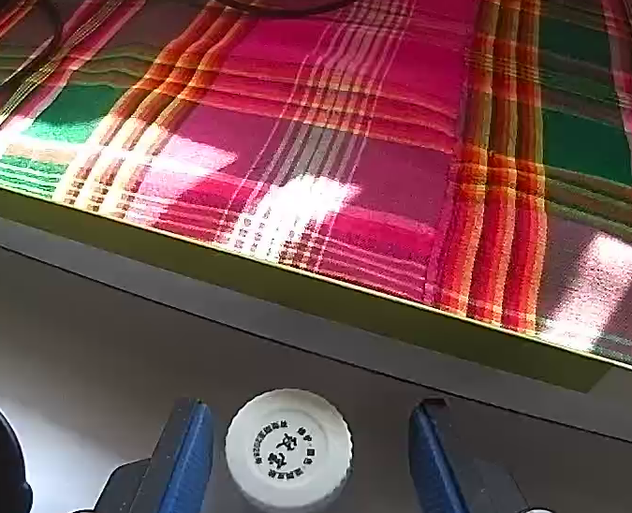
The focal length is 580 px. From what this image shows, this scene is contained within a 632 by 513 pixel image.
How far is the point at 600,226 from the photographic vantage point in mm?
174

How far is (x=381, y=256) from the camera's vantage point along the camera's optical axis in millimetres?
167

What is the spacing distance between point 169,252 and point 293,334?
1.42 inches

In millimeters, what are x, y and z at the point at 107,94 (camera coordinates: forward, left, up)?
(214, 83, 65)

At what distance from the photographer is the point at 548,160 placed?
193mm

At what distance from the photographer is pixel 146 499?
0.274 feet

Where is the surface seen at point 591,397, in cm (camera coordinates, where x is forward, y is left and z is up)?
(11.7, -6.2, -3.1)

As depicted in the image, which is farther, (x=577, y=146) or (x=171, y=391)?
(x=577, y=146)

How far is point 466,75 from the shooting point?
8.70 inches

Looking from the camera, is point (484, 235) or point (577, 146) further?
point (577, 146)

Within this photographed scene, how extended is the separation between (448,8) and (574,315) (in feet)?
0.55

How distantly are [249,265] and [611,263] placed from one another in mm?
115

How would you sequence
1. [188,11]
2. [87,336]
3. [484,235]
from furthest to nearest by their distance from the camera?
[188,11] > [484,235] > [87,336]

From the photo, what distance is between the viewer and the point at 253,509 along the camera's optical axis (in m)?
0.12

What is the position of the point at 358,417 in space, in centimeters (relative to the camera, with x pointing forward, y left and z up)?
(13.6, -1.0, -3.9)

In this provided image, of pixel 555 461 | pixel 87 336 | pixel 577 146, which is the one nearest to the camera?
pixel 555 461

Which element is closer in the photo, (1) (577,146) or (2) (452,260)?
(2) (452,260)

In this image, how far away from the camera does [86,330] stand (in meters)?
0.15

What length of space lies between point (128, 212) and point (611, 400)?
0.480 ft

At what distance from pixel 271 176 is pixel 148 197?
0.133 ft

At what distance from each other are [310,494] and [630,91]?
216mm

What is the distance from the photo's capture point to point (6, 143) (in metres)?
0.20

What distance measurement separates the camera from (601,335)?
15.1 centimetres
